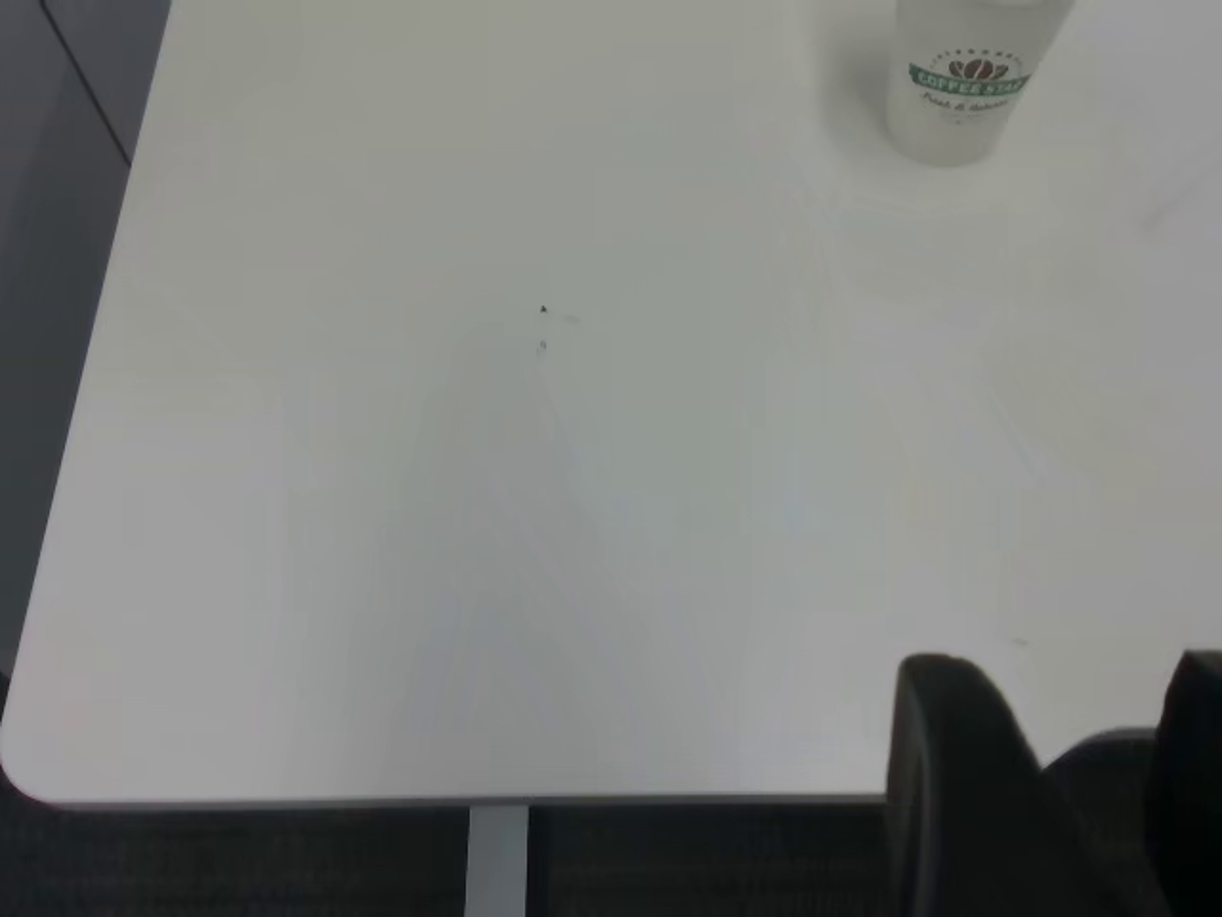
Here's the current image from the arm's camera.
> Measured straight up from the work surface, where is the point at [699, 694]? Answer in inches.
The point at [699, 694] is 0.0 inches above the work surface.
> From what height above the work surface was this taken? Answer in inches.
The lens's height over the work surface is 18.5 inches.
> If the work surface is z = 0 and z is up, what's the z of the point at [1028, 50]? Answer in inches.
The point at [1028, 50] is 3.2 inches above the work surface.
